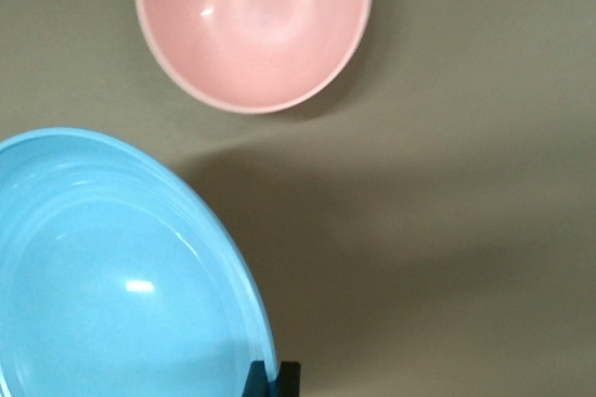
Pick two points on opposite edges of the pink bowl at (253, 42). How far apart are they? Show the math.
Physical size ≈ 12.3 cm
Edge pixels: (147, 43), (358, 43)
Apparent size = 358 - 147 = 211 px
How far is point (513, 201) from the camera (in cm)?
30.7
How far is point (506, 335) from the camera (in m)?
0.332
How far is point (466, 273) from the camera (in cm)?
32.2
